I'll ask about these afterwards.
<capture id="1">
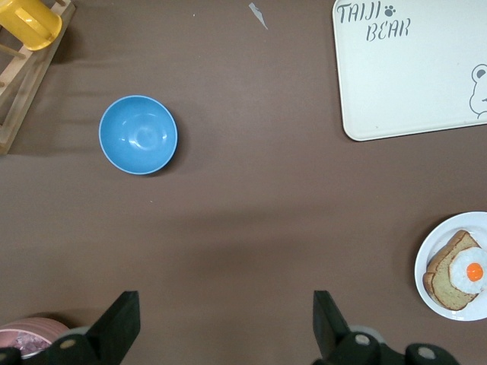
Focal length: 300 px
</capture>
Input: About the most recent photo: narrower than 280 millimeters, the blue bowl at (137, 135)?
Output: yes
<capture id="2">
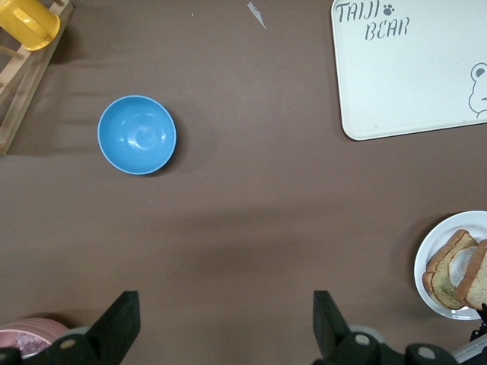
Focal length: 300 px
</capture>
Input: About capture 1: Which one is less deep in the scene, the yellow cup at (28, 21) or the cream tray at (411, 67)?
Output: yellow cup
